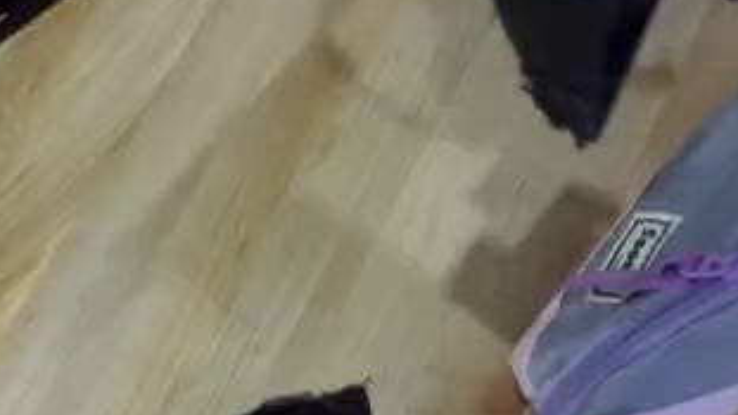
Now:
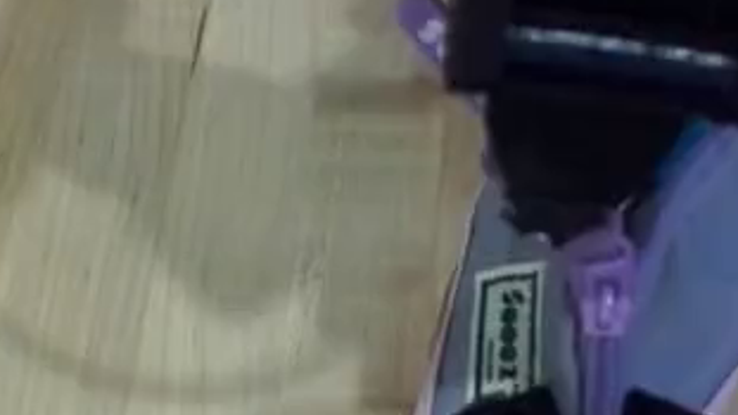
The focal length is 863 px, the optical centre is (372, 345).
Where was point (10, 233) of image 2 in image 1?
[334, 105]
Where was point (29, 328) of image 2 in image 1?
[328, 171]
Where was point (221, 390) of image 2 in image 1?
[440, 247]
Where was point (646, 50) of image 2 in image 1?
moved
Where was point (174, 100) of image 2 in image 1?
[471, 40]
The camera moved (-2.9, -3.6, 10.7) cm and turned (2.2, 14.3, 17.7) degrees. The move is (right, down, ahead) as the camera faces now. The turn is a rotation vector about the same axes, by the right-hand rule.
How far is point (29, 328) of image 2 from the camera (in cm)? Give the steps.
Same point in image 1: (328, 171)
Lens distortion: small
Corrected for the turn = (328, 171) rotated by (-2.2, -14.3, -17.7) degrees = (60, 253)
Parallax in y = 253 − 328 = -75 px
Pixels from centre = 253 − 345 = -92 px
Depth = (focal length × move down − pixels from centre × move ahead) / parallax = (863 × (-3.6) − (-92) × 10.7) / (-75) = (-3106.8 − (-984.4)) / (-75) = -2122.4 / (-75) = 28.3 cm
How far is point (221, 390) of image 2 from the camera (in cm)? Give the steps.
Same point in image 1: (440, 247)
Lens distortion: small
Corrected for the turn = (440, 247) rotated by (-2.2, -14.3, -17.7) degrees = (198, 296)
Parallax in y = 296 − 390 = -94 px
Pixels from centre = 296 − 345 = -49 px
Depth = (focal length × move down − pixels from centre × move ahead) / parallax = (863 × (-3.6) − (-49) × 10.7) / (-94) = (-3106.8 − (-524.3)) / (-94) = -2582.5 / (-94) = 27.5 cm
